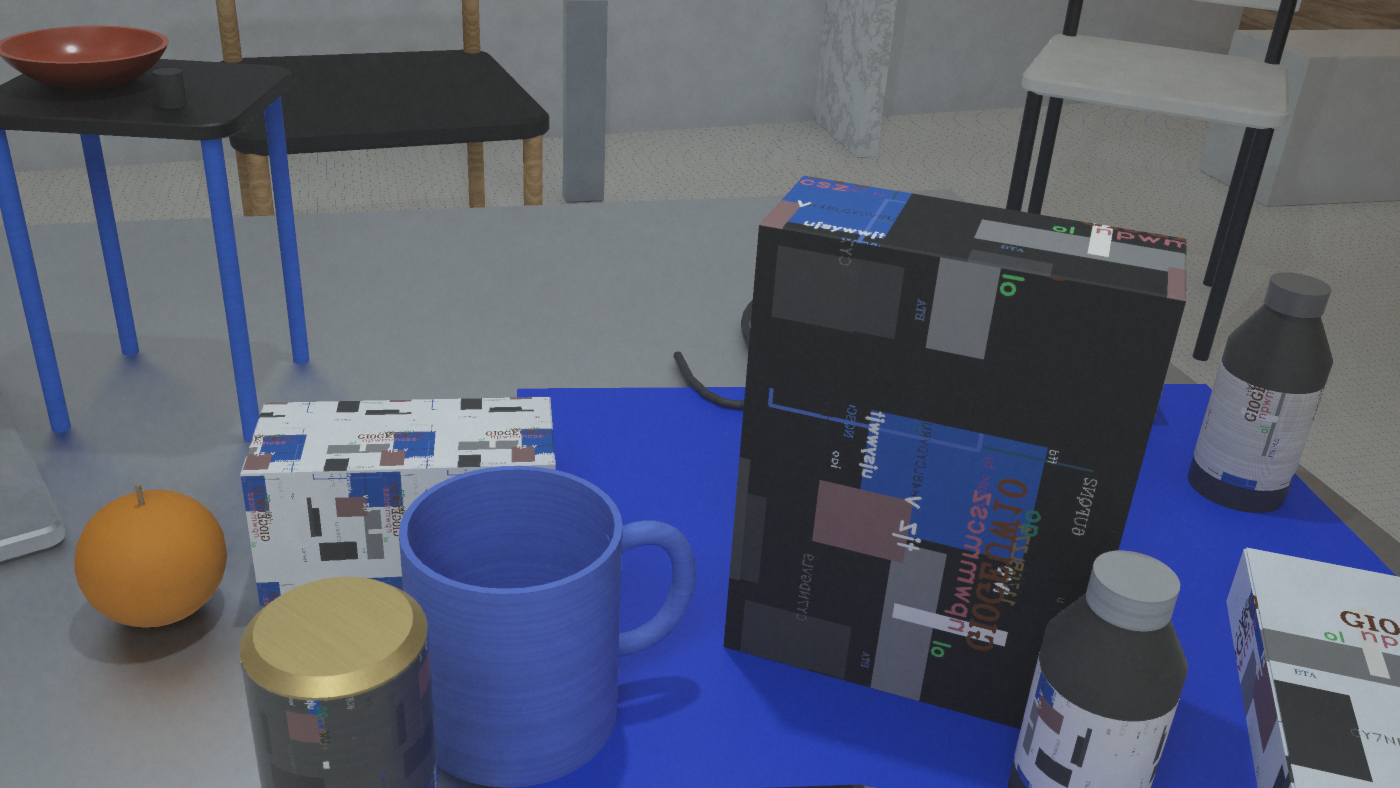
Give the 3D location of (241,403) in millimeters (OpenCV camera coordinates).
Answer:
(-254, 5, 679)

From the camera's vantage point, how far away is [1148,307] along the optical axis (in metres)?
0.42

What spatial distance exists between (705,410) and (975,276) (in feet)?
1.08

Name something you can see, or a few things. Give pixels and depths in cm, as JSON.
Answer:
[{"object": "bowl", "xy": [83, 50], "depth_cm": 67.2}, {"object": "bottle", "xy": [1265, 398], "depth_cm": 65.1}]

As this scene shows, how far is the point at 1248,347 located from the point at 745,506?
1.026 feet

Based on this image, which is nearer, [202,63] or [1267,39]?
[202,63]

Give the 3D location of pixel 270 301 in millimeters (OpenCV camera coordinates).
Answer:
(-299, -64, 851)

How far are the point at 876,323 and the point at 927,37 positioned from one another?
3.21m

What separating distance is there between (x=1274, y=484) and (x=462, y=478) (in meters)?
0.45

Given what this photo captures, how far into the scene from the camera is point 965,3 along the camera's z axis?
345.7 cm

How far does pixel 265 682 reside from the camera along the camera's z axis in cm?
33.9

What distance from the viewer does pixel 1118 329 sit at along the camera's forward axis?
0.43 metres

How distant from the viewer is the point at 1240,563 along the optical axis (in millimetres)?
596

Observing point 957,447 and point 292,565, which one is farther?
point 292,565

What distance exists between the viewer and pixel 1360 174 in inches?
119.38

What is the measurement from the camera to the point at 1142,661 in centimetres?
43.1

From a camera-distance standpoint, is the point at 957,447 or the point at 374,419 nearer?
the point at 957,447

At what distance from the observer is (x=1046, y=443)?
0.46 m
